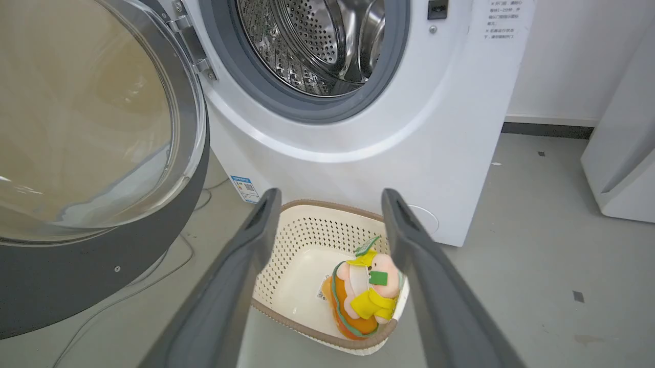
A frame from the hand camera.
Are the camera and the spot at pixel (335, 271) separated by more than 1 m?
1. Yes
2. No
2.
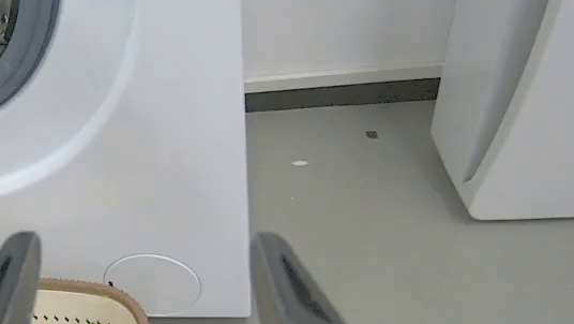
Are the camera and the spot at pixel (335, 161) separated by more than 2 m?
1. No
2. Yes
1.
